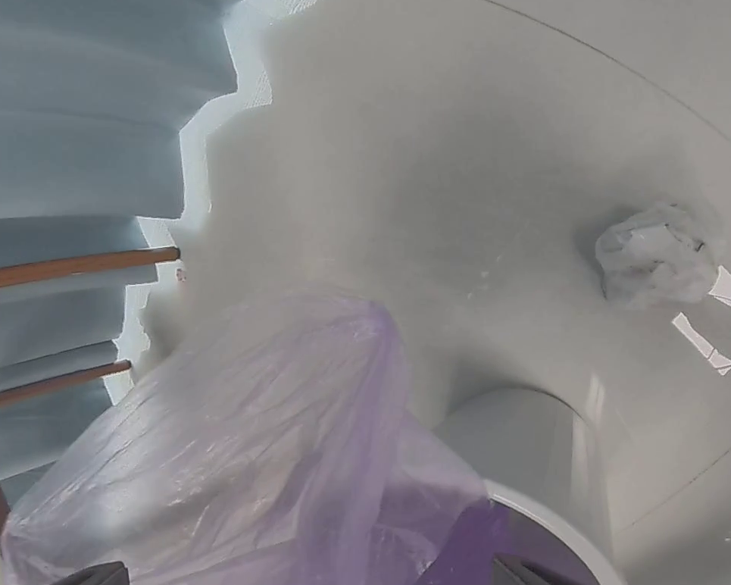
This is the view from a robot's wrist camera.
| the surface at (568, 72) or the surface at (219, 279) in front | the surface at (568, 72) |
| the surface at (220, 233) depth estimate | 0.605 metres |
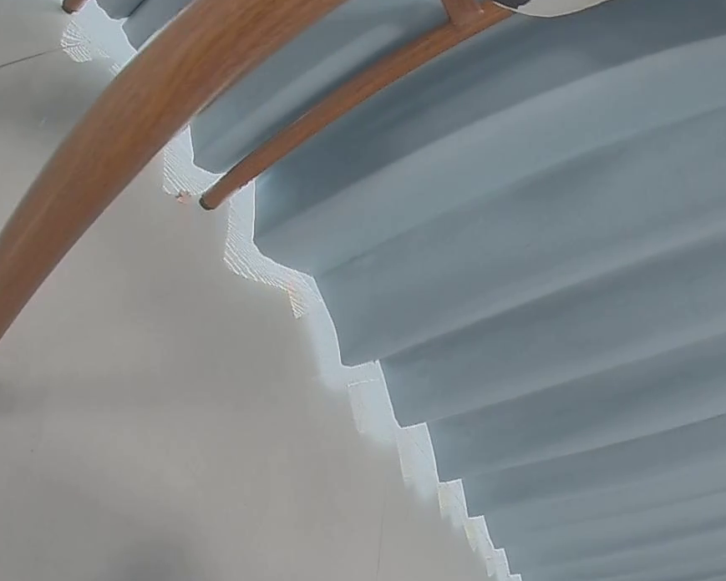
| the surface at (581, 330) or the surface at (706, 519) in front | the surface at (581, 330) |
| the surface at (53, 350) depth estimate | 0.304 metres |
